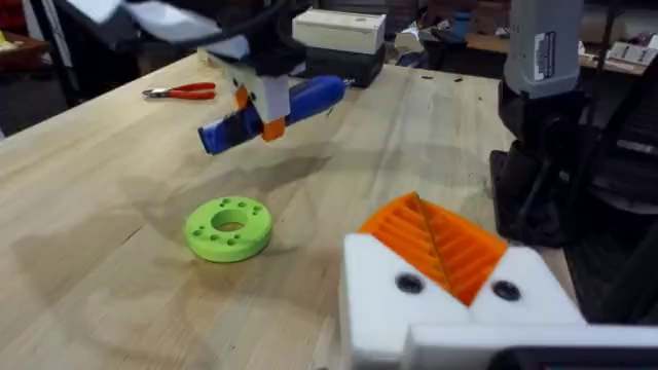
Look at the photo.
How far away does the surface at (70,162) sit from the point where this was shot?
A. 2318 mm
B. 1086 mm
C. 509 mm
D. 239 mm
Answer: C. 509 mm
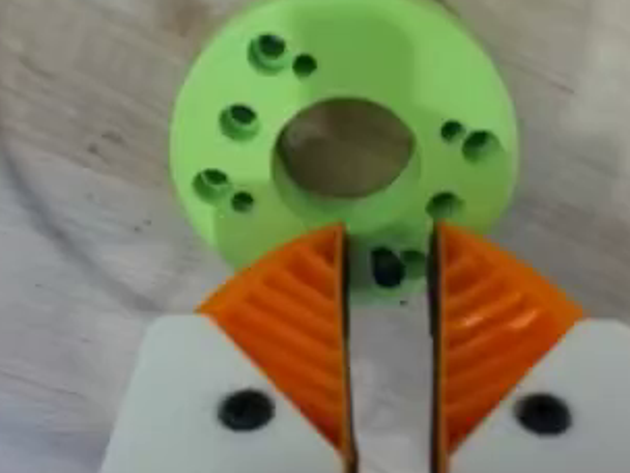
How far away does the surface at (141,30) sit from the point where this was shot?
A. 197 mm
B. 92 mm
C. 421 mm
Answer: A. 197 mm
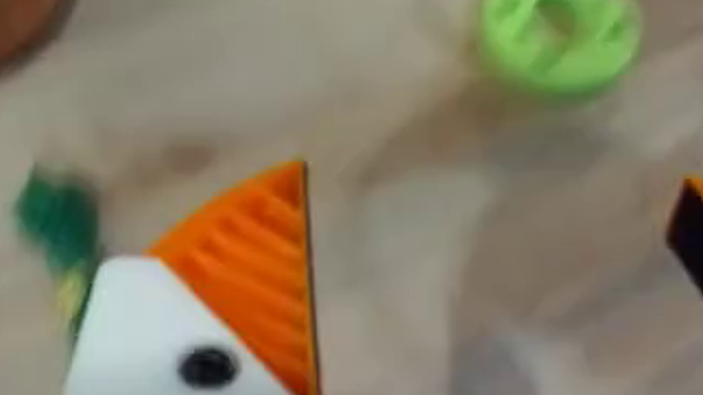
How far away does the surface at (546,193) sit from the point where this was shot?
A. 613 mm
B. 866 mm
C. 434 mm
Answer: C. 434 mm
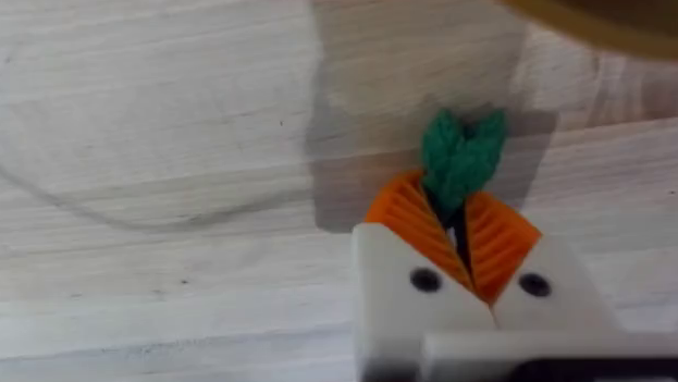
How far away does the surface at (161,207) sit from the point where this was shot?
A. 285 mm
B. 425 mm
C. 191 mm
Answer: C. 191 mm
